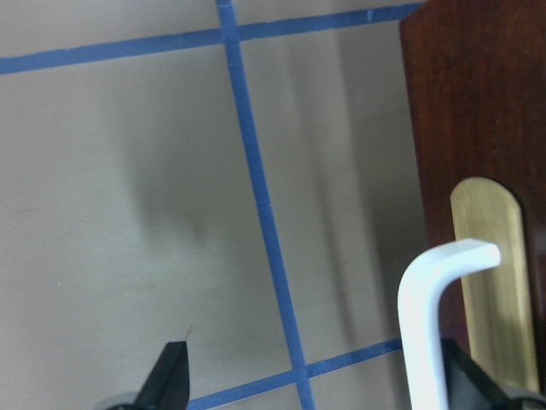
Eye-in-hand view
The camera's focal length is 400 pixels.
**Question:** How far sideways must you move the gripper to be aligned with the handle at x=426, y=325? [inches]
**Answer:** 1.6 in to the right, more or less.

